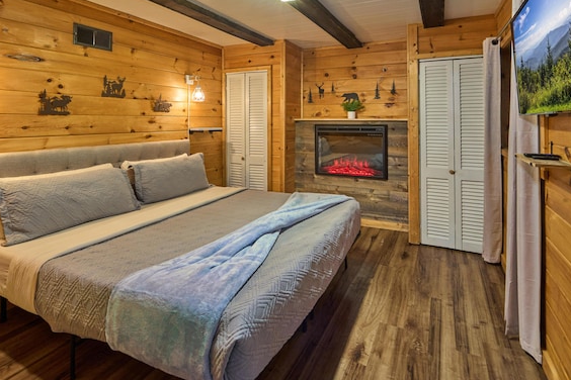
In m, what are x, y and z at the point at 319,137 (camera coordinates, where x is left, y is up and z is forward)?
(-0.47, 0.71, 4.87)

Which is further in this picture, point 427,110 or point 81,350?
point 427,110

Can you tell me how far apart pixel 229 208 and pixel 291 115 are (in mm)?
2163

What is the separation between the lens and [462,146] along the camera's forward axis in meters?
3.65

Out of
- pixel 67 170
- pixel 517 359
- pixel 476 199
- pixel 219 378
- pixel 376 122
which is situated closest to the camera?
pixel 219 378

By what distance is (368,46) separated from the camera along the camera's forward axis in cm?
462

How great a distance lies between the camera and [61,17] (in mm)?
2969

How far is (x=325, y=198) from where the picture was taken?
319cm

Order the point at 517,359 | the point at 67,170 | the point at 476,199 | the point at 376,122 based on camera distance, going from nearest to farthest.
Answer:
the point at 517,359
the point at 67,170
the point at 476,199
the point at 376,122

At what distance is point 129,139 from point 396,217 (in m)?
3.24

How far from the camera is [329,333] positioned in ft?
7.61

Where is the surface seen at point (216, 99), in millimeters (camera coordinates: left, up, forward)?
(942, 1233, 4874)

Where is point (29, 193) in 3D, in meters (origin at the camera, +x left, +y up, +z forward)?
(1.65, -0.02, 2.33)

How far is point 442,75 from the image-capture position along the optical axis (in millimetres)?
3690

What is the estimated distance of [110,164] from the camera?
3.13 metres

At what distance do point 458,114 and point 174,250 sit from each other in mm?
3088

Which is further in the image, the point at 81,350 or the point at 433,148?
the point at 433,148

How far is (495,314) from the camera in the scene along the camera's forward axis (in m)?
2.50

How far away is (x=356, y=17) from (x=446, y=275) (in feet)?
8.73

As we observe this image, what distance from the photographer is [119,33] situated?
11.5ft

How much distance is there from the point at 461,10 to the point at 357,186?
226 centimetres

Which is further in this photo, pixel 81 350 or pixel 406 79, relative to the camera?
pixel 406 79

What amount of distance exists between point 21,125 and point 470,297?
3698 millimetres
